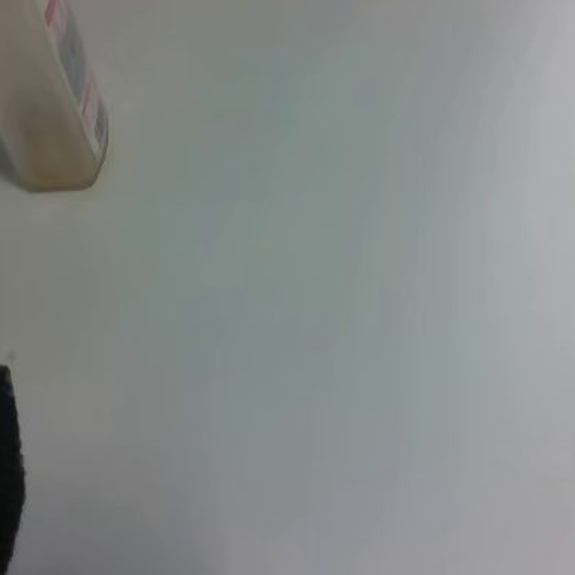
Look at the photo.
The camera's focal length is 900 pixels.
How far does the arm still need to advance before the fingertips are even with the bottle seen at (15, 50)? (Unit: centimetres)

~24.5 centimeters.

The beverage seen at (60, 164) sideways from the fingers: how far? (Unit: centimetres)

Left: 10.0 centimeters.

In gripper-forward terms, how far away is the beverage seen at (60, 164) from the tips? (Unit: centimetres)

~28.0 centimeters.

